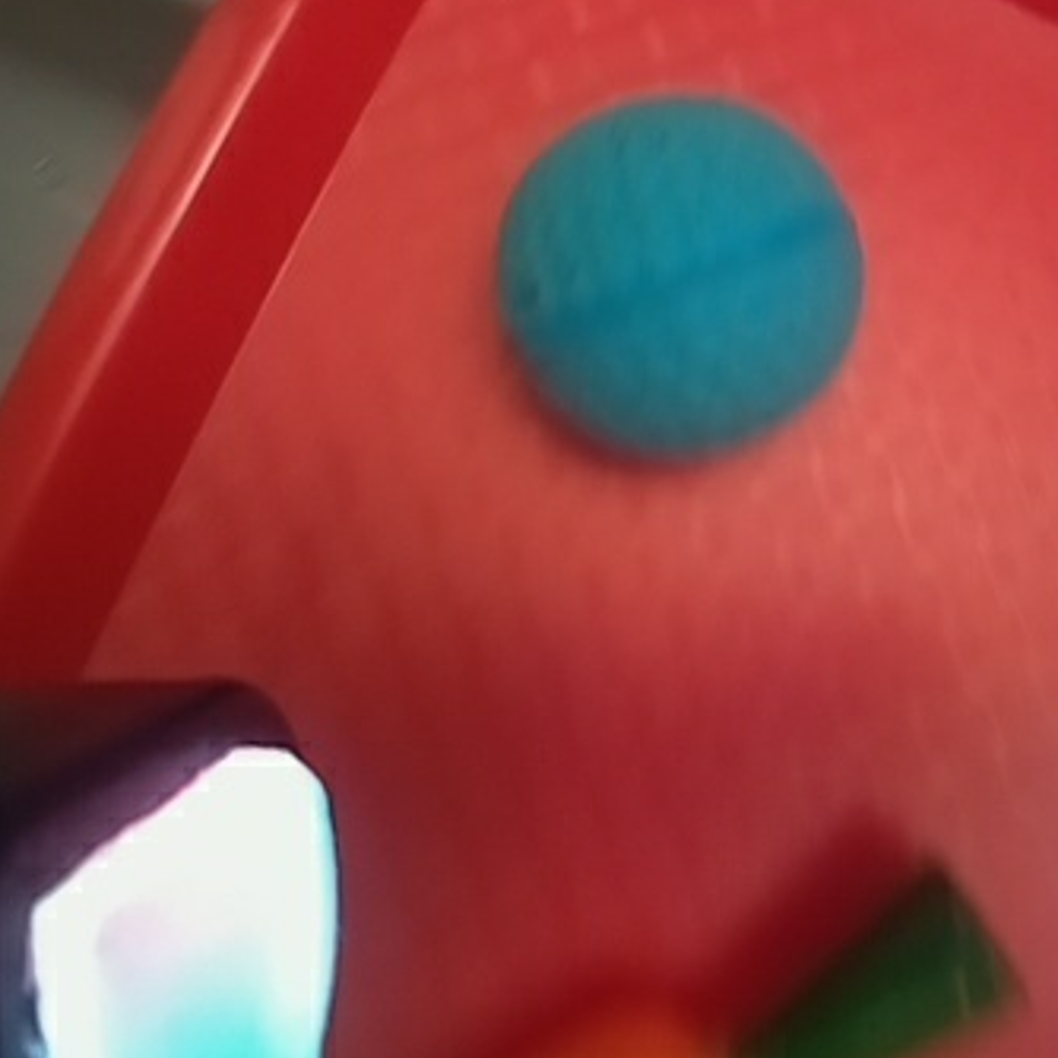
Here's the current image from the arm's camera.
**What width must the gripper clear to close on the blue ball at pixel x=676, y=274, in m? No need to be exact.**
Somewhere near 0.04 metres.

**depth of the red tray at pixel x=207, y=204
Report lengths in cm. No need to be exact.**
That's 12 centimetres.

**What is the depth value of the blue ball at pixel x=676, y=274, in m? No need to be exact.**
Roughly 0.10 metres.

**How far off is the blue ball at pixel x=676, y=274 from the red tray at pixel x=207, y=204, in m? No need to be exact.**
I get 0.06 metres.

